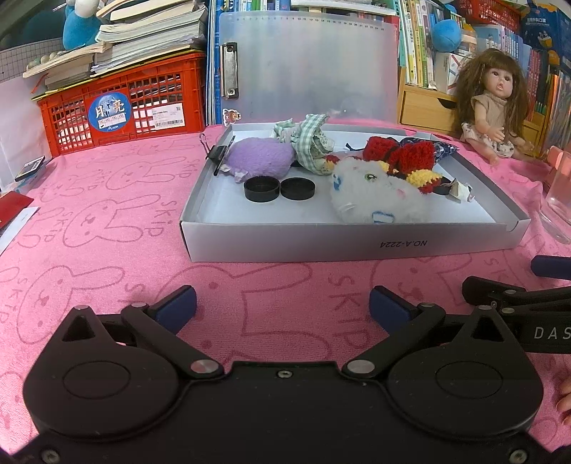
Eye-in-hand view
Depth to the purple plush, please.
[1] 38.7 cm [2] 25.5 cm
[2]
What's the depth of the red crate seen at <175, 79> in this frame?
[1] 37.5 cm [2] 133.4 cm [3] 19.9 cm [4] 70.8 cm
[1]
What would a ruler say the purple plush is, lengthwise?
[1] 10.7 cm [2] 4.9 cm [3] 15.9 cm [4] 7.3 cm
[4]
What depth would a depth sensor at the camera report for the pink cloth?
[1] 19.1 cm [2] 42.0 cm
[1]
